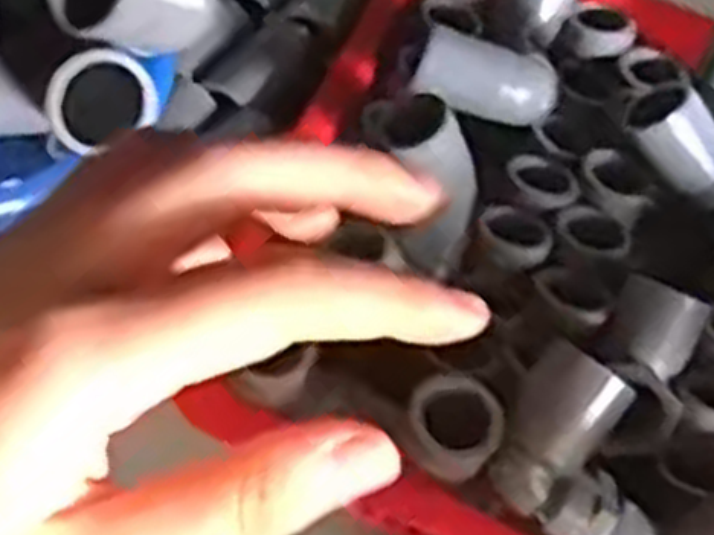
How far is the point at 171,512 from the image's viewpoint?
222 millimetres

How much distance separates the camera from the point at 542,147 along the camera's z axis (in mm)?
488

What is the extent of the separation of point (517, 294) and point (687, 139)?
8.6 cm

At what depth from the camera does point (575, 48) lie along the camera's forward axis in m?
0.521

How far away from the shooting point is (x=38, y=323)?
0.675ft

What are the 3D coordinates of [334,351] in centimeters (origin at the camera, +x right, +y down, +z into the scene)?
(-0.8, 2.8, 40.5)

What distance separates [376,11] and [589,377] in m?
0.200

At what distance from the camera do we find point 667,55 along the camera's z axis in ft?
1.698

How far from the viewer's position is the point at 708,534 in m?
0.387

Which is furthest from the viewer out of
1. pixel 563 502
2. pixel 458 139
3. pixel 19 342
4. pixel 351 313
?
pixel 458 139

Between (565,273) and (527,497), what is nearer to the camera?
(527,497)

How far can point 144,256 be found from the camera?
0.223 m

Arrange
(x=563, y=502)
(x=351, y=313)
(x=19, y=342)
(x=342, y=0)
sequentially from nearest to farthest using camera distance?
(x=19, y=342) < (x=351, y=313) < (x=563, y=502) < (x=342, y=0)

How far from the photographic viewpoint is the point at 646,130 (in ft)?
1.497

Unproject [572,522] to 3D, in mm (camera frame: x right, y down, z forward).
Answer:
(63, 76, 379)

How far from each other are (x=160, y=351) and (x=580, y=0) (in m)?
0.356

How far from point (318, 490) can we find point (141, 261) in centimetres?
5.5

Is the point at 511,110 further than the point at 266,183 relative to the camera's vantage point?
Yes

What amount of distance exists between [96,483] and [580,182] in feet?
0.959

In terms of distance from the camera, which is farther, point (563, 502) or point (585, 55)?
point (585, 55)

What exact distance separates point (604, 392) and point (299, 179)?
0.172m

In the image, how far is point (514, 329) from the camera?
437 millimetres

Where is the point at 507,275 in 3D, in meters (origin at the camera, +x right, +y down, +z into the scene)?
(0.053, 0.002, 0.450)
